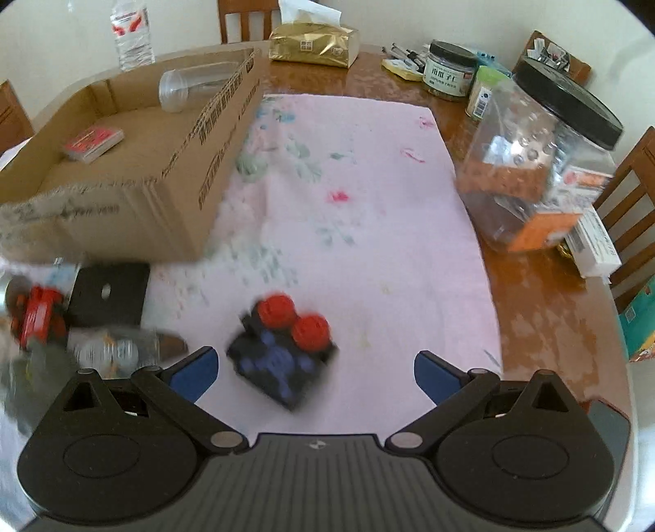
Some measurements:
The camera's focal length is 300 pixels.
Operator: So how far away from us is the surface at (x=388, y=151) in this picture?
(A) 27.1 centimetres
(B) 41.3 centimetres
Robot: A
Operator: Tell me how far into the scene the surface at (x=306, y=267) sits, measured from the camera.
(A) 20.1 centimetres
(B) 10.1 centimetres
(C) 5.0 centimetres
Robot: A
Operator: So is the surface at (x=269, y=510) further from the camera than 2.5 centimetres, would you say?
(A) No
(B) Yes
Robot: B
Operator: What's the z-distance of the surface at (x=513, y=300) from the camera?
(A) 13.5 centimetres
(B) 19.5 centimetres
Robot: B
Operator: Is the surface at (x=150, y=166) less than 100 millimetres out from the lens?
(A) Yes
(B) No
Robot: B
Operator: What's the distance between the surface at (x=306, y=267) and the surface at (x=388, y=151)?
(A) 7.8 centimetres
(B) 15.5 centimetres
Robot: B
